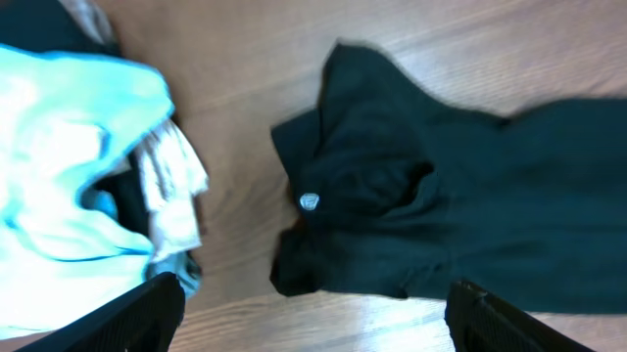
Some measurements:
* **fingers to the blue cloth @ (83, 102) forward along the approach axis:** 16 cm
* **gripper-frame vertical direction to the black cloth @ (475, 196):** down
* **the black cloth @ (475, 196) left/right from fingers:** right 16 cm
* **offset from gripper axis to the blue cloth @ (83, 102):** left 17 cm, up 2 cm
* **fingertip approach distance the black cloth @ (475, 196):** 21 cm
